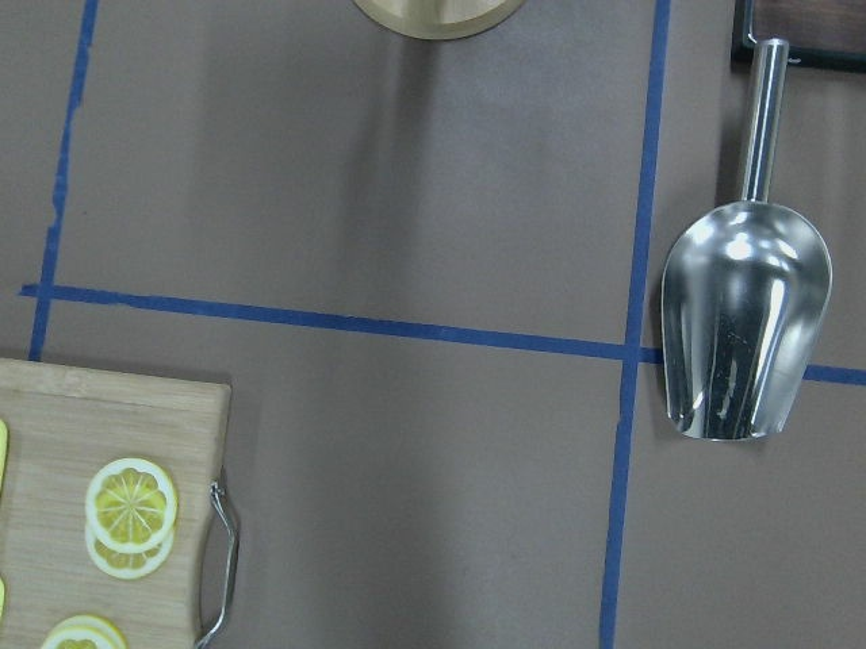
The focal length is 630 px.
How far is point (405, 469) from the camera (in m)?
0.411
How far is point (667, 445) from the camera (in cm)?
40.4
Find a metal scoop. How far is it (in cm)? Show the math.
Location: (747, 277)
Edges: (693, 226), (830, 265)
Apparent size = sqrt((830 - 693)**2 + (265 - 226)**2) = 142 px
Real size ~ 8.0 cm
Distance = focal length * real size / apparent size = 630 * 8.0 / 142 = 35.5 cm
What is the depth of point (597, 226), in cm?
41.6
